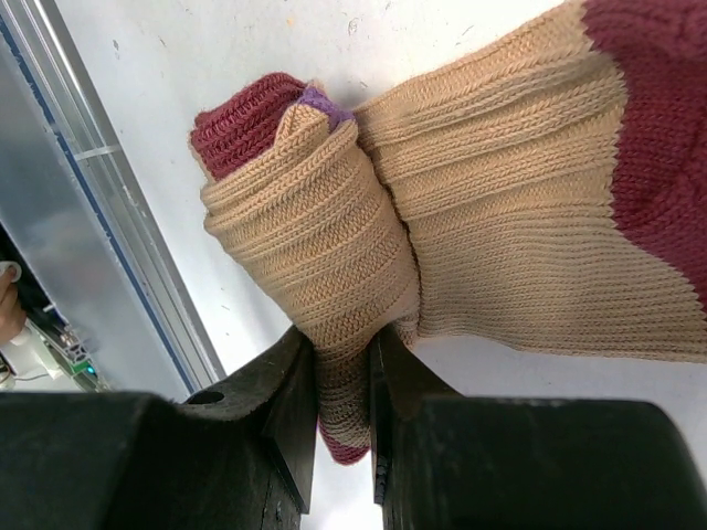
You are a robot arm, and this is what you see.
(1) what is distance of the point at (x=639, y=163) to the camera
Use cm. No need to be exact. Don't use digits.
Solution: eight centimetres
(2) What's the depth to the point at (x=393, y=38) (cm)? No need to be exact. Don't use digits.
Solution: eleven centimetres
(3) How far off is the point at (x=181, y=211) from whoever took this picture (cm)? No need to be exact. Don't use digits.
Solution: twenty-three centimetres
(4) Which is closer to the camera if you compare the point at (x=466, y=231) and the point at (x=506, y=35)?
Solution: the point at (x=506, y=35)
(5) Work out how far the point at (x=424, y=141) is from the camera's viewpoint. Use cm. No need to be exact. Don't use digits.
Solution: ten centimetres
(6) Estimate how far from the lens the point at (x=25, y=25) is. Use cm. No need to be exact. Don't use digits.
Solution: twenty-four centimetres
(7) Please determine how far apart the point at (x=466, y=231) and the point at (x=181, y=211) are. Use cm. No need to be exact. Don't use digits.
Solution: eighteen centimetres
